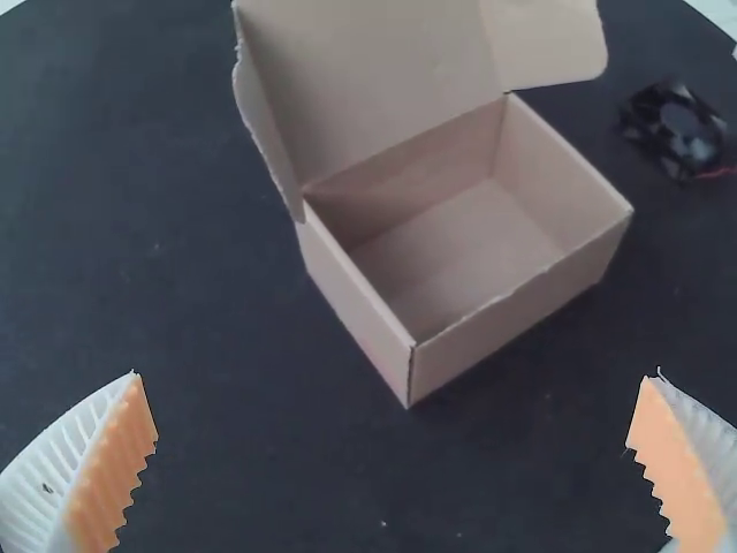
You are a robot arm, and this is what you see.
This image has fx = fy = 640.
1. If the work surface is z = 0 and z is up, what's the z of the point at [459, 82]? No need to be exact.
Roughly 4 inches.
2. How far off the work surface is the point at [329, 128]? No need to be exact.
Roughly 5 inches.
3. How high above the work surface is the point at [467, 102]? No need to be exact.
Roughly 4 inches.
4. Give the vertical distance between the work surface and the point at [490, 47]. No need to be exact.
Roughly 5 inches.
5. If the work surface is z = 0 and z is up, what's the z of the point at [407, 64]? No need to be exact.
Roughly 5 inches.
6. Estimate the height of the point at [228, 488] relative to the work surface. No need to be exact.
Roughly 0 inches.
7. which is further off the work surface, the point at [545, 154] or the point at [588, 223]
The point at [545, 154].
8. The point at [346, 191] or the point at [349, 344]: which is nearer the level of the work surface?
The point at [349, 344].
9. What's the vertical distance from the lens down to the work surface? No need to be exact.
Roughly 15 inches.
